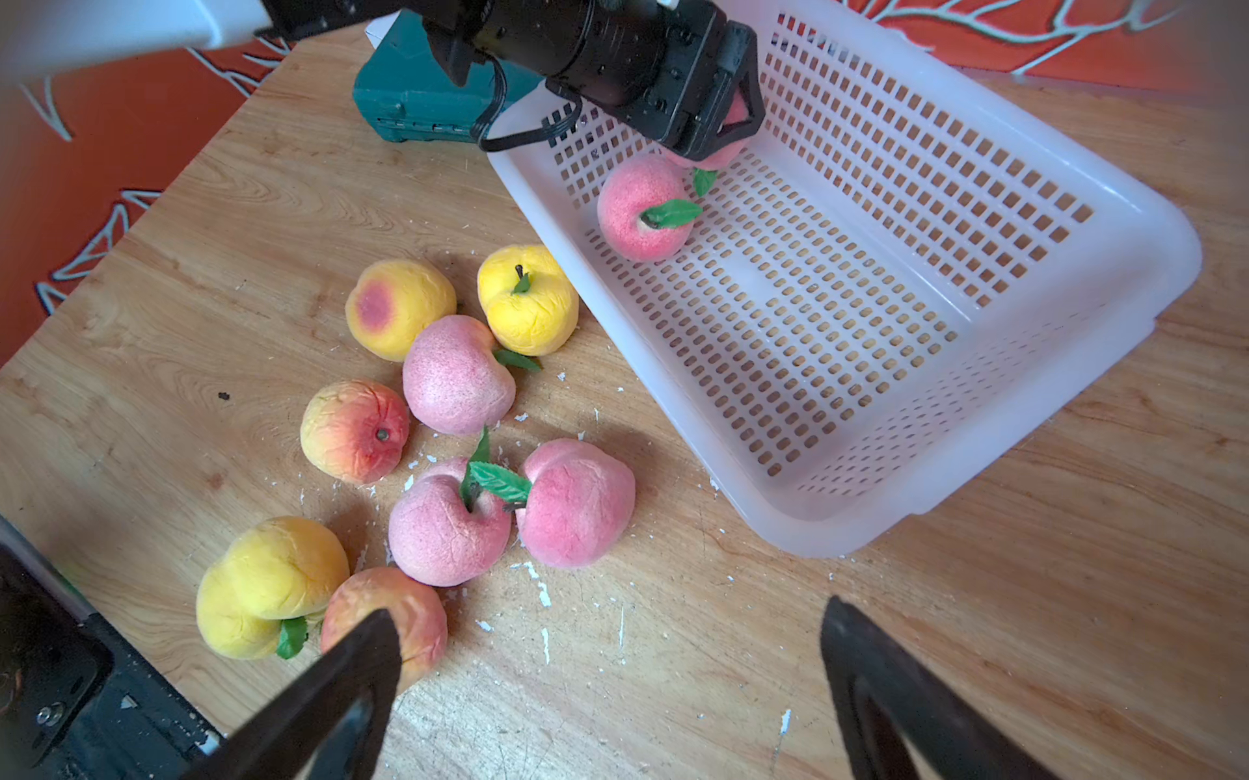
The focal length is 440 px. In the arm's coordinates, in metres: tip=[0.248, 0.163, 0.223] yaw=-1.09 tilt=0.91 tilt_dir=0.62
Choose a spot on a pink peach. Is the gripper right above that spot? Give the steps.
Pink peach: at (574, 515)
Spot straight below the gripper: (666, 611)
Gap right in the picture ~ -0.045 m
Gap up in the picture ~ 0.045 m
Picture right, in the arm's axes = (cos(yaw), sin(yaw)) = (cos(-1.09), sin(-1.09)) = (0.462, -0.887)
Picture up, in the arm's axes = (-sin(yaw), cos(yaw)) = (0.887, 0.462)
Move = gap right * picture right + gap up * picture up = -0.045 * (0.462, -0.887) + 0.045 * (0.887, 0.462) = (0.019, 0.061) m
New position = tip + move = (0.248, 0.163) + (0.019, 0.061) = (0.267, 0.224) m
Length of the move = sqrt(0.019**2 + 0.061**2) = 0.064 m
Lined up (within 0.02 m)? 0.064 >= 0.02, so no
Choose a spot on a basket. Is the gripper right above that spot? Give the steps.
Basket: at (926, 266)
Spot straight below the gripper: (666, 611)
Gap right in the picture ~ 0.202 m
Gap up in the picture ~ 0.219 m
Picture right, in the arm's axes = (cos(yaw), sin(yaw)) = (cos(-1.09), sin(-1.09)) = (0.462, -0.887)
Picture up, in the arm's axes = (-sin(yaw), cos(yaw)) = (0.887, 0.462)
Move = gap right * picture right + gap up * picture up = 0.202 * (0.462, -0.887) + 0.219 * (0.887, 0.462) = (0.288, -0.078) m
New position = tip + move = (0.248, 0.163) + (0.288, -0.078) = (0.536, 0.085) m
Length of the move = sqrt(0.288**2 + (-0.078)**2) = 0.298 m
Lined up (within 0.02 m)? 0.298 >= 0.02, so no
